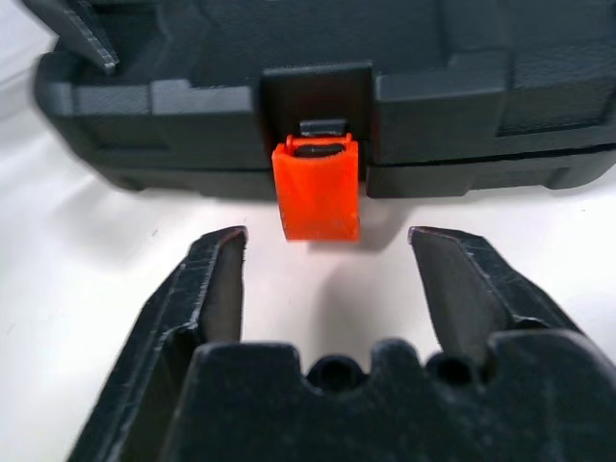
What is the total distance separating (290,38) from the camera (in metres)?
0.126

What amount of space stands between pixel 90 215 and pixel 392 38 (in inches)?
5.86

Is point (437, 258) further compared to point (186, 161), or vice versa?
point (186, 161)

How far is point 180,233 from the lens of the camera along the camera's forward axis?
6.48 inches

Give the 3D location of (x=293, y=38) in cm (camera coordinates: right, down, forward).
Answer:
(-0.4, -6.3, 12.6)

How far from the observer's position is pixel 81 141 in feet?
0.477

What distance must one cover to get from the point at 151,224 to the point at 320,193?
8.7 cm

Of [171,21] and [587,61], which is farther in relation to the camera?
[171,21]

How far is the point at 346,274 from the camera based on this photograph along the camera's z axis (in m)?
0.146

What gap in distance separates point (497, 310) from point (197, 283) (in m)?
0.054

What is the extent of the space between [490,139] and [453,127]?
1.4 cm

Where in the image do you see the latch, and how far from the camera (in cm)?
(317, 188), 12.2 cm

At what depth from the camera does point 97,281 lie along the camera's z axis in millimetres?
156

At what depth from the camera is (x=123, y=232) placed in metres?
0.168

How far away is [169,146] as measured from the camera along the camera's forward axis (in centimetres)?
13.9

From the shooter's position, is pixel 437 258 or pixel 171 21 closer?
pixel 437 258

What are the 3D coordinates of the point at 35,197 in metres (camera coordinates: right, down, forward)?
(-0.132, -0.015, 0.183)

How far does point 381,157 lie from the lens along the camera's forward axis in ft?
0.434
